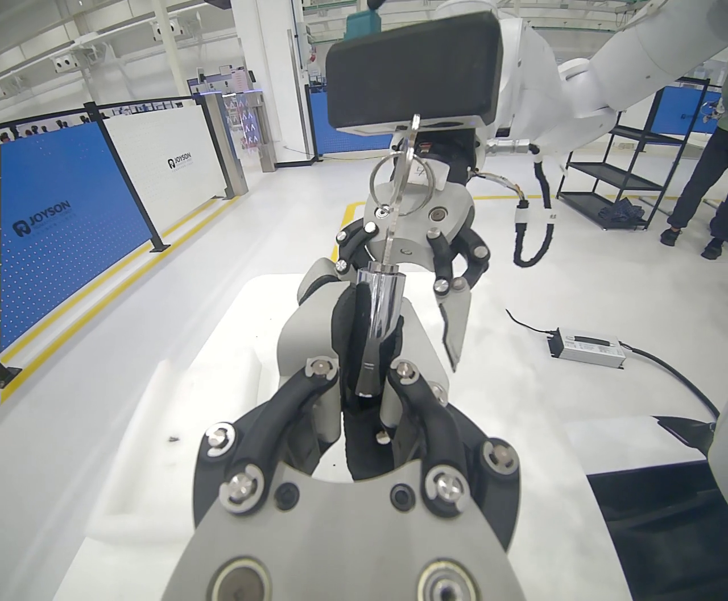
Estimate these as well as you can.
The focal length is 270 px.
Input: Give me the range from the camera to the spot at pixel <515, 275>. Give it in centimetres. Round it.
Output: Approximately 172 cm.
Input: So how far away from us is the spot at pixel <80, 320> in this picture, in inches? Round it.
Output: Roughly 67 in.
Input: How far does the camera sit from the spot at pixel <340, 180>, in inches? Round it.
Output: It's roughly 147 in from the lens.
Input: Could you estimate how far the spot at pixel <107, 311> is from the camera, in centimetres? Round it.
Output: Roughly 179 cm from the viewpoint.
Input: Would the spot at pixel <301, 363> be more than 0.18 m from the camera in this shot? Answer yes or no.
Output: No.
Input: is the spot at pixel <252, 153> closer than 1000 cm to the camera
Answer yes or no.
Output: Yes.
